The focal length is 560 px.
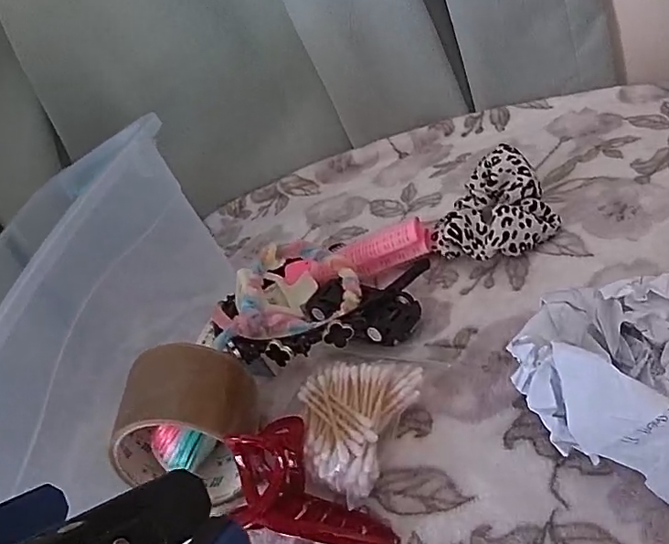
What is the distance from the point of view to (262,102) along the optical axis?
50.9cm

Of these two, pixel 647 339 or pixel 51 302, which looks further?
pixel 51 302

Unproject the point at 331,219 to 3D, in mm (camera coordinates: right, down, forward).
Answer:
(-4, -44, 480)

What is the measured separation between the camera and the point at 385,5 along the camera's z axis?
1.328 feet

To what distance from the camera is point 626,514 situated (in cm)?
19.0

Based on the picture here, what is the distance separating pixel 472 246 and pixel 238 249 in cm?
26.9

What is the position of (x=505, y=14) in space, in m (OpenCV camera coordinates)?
(0.122, -0.209, 0.401)

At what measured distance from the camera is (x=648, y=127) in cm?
36.8

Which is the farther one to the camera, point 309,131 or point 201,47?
point 309,131

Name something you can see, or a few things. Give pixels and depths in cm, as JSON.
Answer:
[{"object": "crumpled paper", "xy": [629, 371], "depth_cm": 17.7}]

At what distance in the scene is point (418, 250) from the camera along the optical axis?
0.357m

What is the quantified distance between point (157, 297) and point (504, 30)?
1.088 feet

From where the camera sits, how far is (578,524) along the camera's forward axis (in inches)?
7.83

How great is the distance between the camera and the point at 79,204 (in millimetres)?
321

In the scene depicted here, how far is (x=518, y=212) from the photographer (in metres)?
0.324

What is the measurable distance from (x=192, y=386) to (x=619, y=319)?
21.4cm

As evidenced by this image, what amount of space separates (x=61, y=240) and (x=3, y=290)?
8.11 inches

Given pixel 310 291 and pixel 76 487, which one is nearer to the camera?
pixel 76 487
